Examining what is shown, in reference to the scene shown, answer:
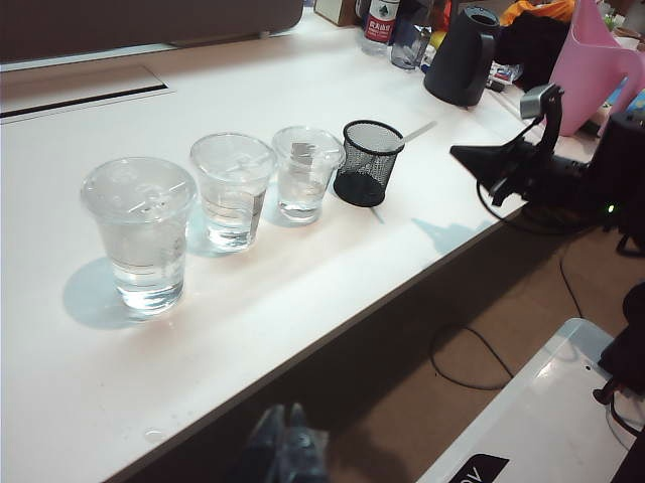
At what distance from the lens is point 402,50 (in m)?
1.115

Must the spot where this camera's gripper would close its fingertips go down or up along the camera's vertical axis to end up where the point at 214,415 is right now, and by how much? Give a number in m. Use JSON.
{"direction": "down", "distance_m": 0.125}

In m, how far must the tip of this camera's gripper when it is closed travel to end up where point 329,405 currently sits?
1.247

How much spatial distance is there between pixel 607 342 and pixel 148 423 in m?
0.573

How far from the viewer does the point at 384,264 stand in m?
0.616

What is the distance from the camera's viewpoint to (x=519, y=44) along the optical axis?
1.134m

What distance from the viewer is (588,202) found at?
1.656ft

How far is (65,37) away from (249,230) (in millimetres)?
536

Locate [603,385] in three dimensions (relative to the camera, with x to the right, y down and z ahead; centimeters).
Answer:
(33.2, 17.5, 56.0)

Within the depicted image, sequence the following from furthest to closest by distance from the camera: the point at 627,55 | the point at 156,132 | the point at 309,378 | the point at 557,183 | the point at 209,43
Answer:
the point at 309,378 → the point at 209,43 → the point at 627,55 → the point at 156,132 → the point at 557,183

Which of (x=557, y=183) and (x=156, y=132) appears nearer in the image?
(x=557, y=183)

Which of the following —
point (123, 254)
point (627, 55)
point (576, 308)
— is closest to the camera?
point (123, 254)

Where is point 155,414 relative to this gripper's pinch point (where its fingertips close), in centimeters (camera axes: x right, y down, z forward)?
(-14.9, 11.7, 32.1)

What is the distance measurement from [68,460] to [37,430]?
0.040 m

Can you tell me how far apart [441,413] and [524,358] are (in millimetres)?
400

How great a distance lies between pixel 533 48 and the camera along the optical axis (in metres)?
1.121

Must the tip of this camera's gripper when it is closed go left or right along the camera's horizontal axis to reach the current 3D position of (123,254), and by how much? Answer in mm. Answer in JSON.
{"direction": "left", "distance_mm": 177}

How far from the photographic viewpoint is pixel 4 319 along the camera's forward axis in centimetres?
45.1

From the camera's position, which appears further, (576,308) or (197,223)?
(576,308)

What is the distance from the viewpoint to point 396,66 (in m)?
1.130

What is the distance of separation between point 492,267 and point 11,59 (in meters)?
1.648

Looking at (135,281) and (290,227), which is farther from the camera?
(290,227)

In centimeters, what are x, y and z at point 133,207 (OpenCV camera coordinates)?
(-17.0, -3.0, 39.5)

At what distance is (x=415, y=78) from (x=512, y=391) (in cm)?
79.5

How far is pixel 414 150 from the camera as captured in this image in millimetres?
851

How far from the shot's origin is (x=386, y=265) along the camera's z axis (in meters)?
0.615

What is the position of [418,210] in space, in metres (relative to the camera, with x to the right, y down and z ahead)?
(0.138, -0.050, 0.720)
